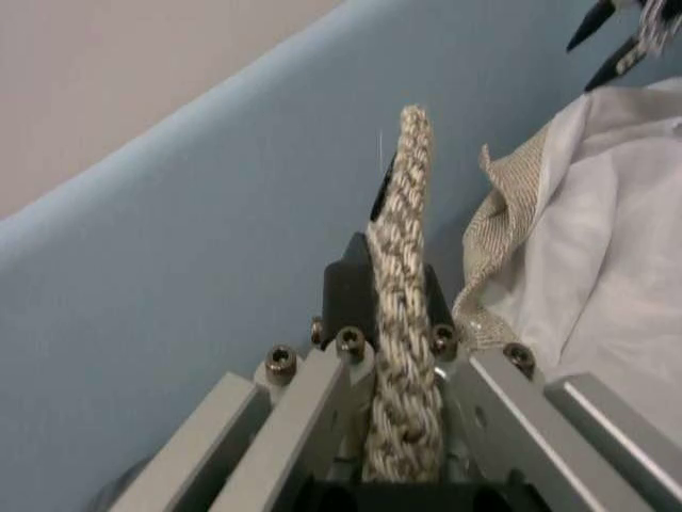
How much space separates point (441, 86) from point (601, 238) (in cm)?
37.6

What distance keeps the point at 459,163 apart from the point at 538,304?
14.82 inches

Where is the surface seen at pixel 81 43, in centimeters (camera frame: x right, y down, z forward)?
(-29.2, -18.4, 39.0)

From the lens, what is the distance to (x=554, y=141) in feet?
1.244

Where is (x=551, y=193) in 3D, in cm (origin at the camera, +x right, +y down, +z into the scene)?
(23.6, -5.4, 37.8)

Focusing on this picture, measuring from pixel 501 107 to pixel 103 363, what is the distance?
80.1cm

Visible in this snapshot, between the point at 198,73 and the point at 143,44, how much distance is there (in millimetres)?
66

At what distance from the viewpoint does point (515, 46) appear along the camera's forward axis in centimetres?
68.4

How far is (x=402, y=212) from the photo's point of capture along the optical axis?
0.127 meters

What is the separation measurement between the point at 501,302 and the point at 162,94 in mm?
451

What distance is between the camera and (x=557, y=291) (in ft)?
1.166

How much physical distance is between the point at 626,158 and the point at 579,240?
0.108 meters

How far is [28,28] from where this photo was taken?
34.1cm

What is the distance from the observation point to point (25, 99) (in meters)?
0.343

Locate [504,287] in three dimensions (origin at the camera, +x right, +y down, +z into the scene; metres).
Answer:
(0.188, 0.025, 0.387)

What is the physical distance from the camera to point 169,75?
0.436 m

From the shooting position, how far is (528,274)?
1.230 ft

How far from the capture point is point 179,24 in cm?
42.7
